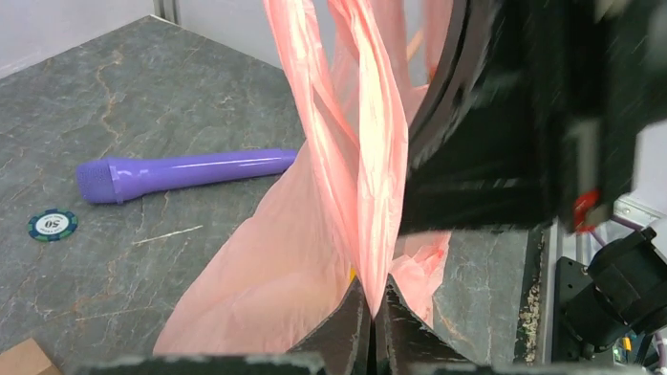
Query: Which side of the image would the dark green chip move toward on its way to the purple cylinder, the left or the right?
Result: Right.
Query: Relative to the purple cylinder, is the brown cube at (24, 369) on the left or the right in the image?
Result: Left.
Query: Direction in the image for moving the brown cube at (24, 369) to the dark green chip? Answer up or down.
Result: Up.
Query: The brown cube at (24, 369) doesn't move. Which direction in the frame, up or down, does the purple cylinder have to travel to reach it?
Result: Down.
Query: To be at the brown cube at (24, 369), must the purple cylinder go farther from the camera or closer to it?
Result: Closer.
